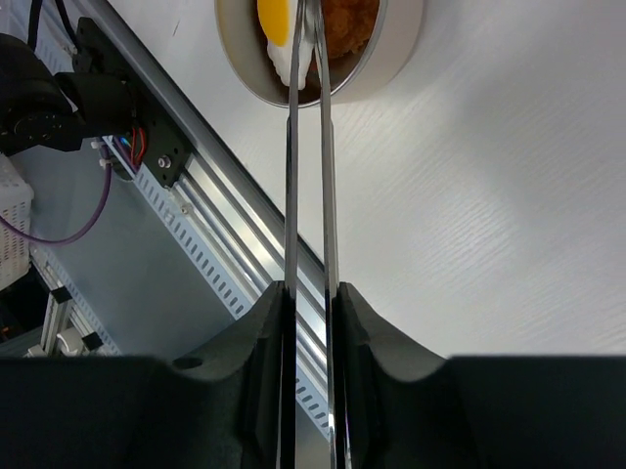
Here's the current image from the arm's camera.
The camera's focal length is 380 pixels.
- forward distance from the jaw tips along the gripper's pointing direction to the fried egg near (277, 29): 0.139 m.
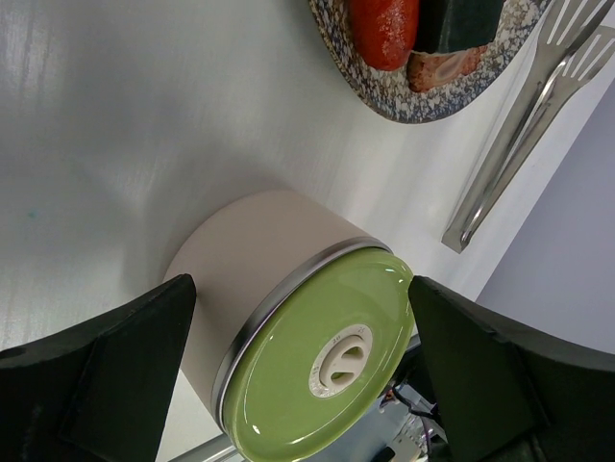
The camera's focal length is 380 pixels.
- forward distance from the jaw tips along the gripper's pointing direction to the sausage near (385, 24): 0.077 m.
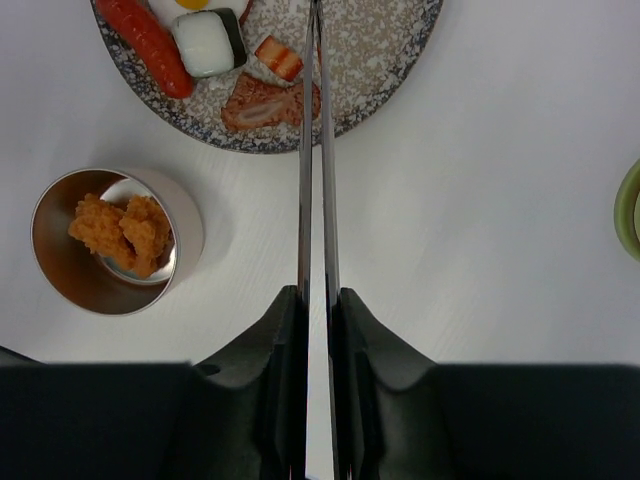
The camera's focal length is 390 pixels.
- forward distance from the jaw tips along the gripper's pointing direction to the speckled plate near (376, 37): 0.237 m.
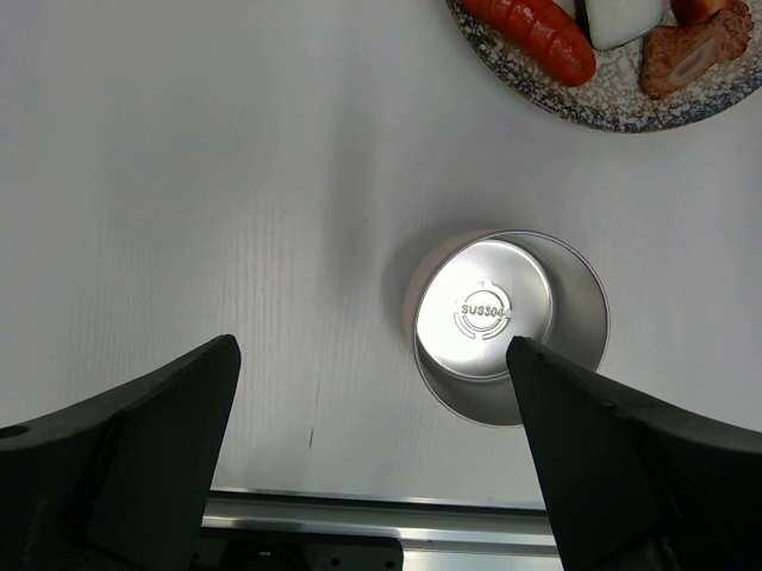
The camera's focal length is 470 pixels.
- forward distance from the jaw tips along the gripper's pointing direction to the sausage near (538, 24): 0.207 m.
